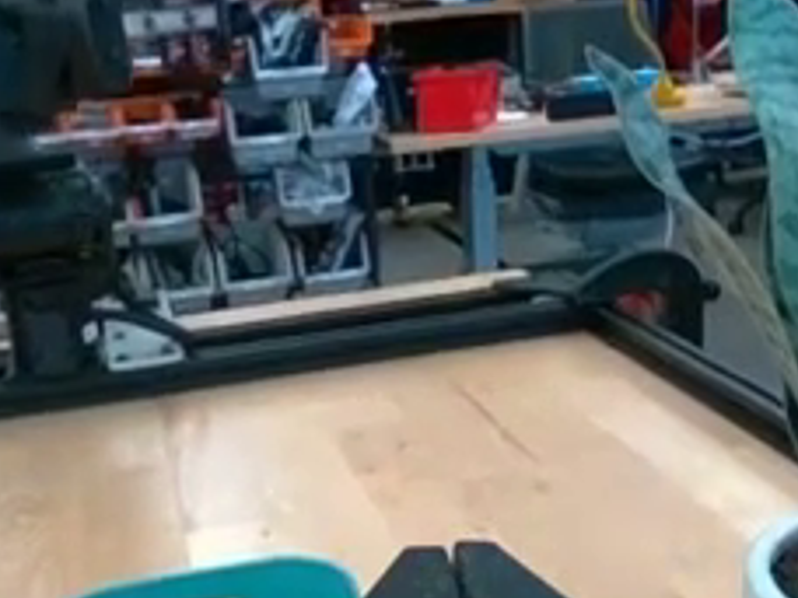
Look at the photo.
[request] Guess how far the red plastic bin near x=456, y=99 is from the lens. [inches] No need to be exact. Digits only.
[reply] 98
